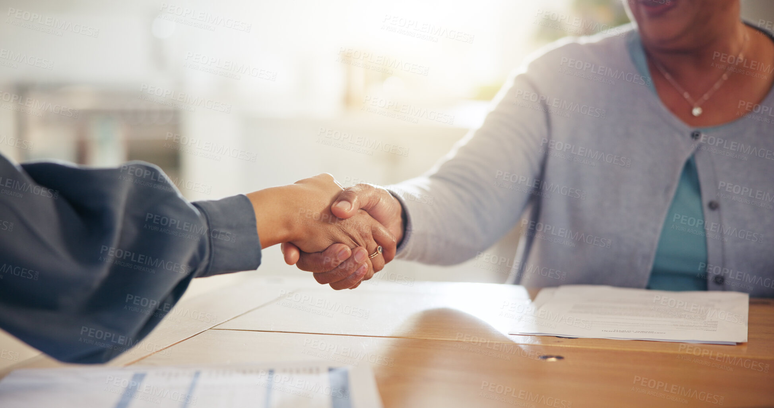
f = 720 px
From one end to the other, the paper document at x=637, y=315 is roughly 26.8 cm.
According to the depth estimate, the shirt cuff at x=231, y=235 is 79.3 cm from the camera.
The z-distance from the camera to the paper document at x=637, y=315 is 81.4 cm.
